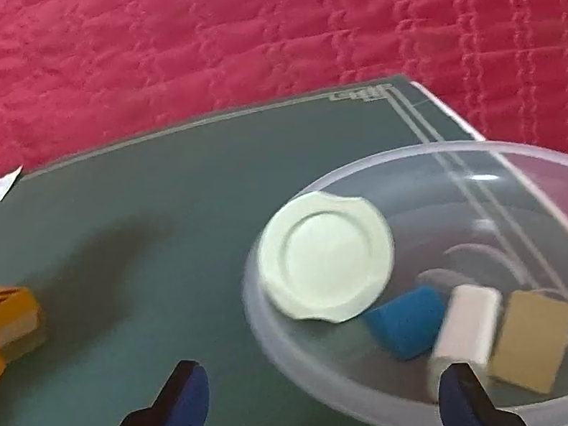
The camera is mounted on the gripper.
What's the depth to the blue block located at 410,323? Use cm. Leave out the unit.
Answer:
19.8
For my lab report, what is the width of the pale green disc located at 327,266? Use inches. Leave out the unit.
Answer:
2.7
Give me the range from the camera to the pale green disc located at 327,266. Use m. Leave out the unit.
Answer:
0.222
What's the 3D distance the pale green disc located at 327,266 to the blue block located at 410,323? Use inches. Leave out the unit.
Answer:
2.0
